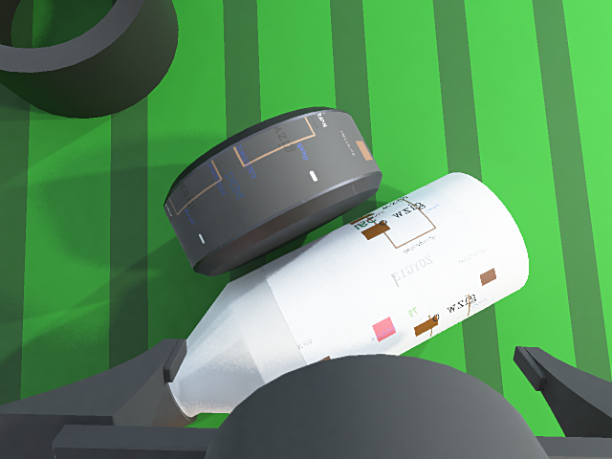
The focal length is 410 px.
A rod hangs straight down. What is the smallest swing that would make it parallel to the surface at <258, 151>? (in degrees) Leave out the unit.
86
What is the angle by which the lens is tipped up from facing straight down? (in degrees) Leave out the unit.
8
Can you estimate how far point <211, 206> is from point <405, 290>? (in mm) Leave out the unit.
77
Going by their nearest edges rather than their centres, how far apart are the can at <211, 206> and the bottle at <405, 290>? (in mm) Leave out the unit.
5
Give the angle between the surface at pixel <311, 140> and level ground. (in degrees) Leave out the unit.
23
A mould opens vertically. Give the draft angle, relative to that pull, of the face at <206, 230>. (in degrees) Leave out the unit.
47
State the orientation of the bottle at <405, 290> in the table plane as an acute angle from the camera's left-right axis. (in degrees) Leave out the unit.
27
